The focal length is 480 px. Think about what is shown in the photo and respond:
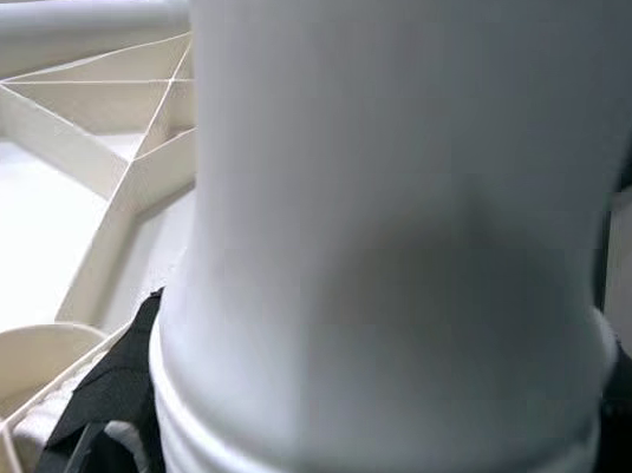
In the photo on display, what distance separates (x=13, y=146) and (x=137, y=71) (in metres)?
0.095

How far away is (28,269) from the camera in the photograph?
0.203 meters

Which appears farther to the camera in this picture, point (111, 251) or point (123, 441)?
point (111, 251)

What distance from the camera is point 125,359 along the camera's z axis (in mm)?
68

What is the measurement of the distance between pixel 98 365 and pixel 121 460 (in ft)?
0.046

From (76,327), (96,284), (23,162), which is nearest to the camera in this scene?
(76,327)

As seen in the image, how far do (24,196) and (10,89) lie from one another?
0.238 feet

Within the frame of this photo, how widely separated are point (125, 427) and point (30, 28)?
32.1cm

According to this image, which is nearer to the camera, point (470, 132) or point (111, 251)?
point (470, 132)

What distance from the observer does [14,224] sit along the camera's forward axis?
8.74 inches

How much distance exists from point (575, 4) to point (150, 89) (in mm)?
283

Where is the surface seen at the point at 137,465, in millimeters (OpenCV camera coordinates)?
(-23, 30, 62)

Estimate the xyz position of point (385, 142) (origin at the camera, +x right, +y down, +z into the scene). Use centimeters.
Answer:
(0.7, -1.0, 5.1)

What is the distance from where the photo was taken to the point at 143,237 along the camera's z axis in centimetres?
23.4

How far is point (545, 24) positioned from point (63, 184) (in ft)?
0.830

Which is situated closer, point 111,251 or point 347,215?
point 347,215

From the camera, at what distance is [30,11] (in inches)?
11.59

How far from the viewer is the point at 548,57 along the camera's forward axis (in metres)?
0.049

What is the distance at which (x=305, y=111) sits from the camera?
0.176 feet

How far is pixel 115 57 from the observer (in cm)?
31.5

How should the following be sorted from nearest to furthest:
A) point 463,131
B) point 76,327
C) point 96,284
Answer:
1. point 463,131
2. point 76,327
3. point 96,284

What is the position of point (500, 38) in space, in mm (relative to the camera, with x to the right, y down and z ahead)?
(18, -19, 47)

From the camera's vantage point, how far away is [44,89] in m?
0.271
